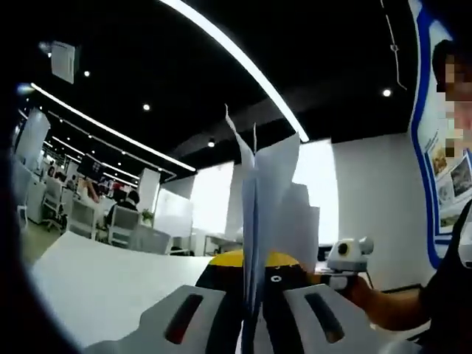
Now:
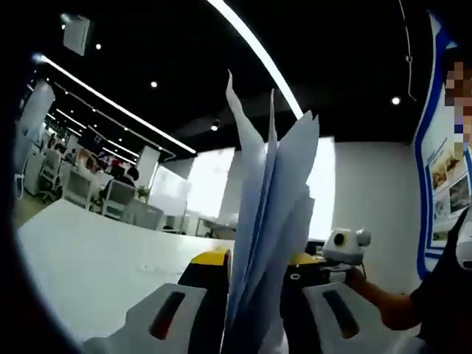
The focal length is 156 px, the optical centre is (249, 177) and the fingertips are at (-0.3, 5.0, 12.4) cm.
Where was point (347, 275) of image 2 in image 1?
[349, 281]
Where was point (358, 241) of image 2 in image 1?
[361, 249]
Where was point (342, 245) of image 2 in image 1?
[346, 255]
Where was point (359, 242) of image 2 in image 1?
[362, 250]
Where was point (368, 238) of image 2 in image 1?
[371, 246]
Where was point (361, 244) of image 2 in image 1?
[364, 252]
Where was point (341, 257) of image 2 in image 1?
[345, 265]
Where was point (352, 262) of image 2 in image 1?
[355, 269]
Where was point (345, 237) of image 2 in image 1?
[348, 246]
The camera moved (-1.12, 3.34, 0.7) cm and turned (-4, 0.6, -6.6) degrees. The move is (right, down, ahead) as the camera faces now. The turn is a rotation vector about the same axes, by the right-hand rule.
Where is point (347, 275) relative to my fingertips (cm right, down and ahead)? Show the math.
Match in image 1: (349, 281)
Lens distortion: too large to triangulate
Depth by eye ≈ 18.8 cm
Right of the camera ≈ 16.8 cm
Down from the camera ≈ 16.8 cm
Offset = (right, down, depth) - fingertips = (16.8, 16.8, 18.8) - (-0.3, 5.0, 12.4) = (17.1, 11.8, 6.4) cm
Would closing now pinch that exact spot? no
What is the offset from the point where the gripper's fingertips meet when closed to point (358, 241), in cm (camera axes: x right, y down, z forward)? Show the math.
Match in image 1: (361, 249)
Lens distortion: large, but it mostly cancels out here
Corrected for the turn = (361, 249) rotated by (4, -0.6, 6.6) degrees = (347, 247)
Disparity in x = 347 - 358 = -11 px
Pixels from centre = 347 - 249 = 98 px
Depth = (focal length × move right - pixels from centre × move ahead) / disparity = (156 × (-1.12) - 98 × 0.7) / (-11) = (-174.72 - 68.6) / (-11) = -243.32 / (-11) = 22.1 cm
Right of the camera ≈ 20.4 cm
Down from the camera ≈ 12.0 cm
Offset = (right, down, depth) - fingertips = (20.4, 12.0, 22.1) - (-0.3, 5.0, 12.4) = (20.7, 7.0, 9.7) cm
Would closing now pinch that exact spot? no
